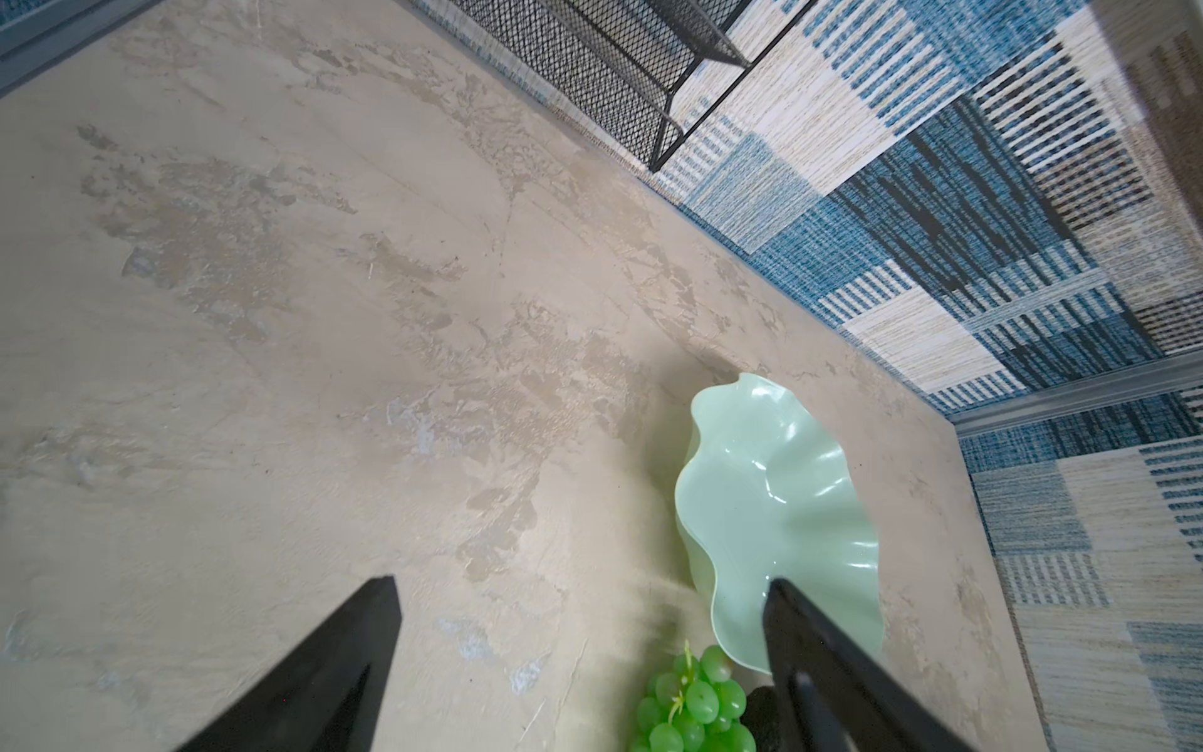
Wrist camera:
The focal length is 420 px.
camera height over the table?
approximately 0.270 m

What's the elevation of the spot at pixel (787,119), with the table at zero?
approximately 0.131 m

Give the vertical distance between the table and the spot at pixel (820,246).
approximately 0.058 m

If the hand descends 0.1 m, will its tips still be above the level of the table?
yes

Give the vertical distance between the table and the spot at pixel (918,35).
approximately 0.243 m

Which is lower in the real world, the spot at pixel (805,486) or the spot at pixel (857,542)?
the spot at pixel (805,486)

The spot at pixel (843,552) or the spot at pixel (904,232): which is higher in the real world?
the spot at pixel (904,232)

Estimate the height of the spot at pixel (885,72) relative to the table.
approximately 0.211 m

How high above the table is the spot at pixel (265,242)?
approximately 0.000 m

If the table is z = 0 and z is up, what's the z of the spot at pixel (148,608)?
approximately 0.000 m

